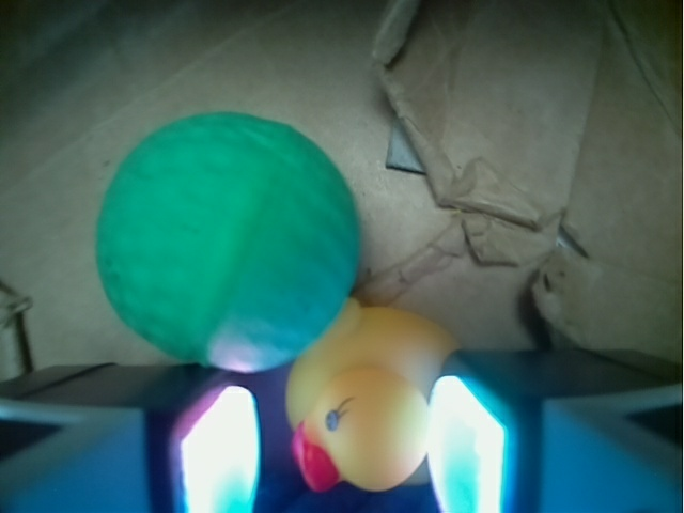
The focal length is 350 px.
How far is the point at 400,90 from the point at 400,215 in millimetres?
25

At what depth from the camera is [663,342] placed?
6.5 centimetres

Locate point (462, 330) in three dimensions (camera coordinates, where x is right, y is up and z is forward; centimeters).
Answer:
(2.8, -1.4, 7.1)

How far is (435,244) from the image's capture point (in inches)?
2.85

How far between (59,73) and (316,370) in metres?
0.09

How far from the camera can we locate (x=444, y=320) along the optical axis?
0.07 meters

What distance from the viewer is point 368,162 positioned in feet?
0.25

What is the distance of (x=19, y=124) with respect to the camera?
7.9cm

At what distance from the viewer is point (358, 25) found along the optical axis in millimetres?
76

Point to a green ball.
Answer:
(227, 238)

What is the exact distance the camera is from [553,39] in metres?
0.07

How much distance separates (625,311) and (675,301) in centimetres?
1.2

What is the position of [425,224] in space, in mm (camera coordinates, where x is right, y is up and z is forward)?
(21, 8, 73)

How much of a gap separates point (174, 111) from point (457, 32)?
6.6 cm

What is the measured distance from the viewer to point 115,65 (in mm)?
79

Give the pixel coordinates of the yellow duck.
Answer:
[369,410]
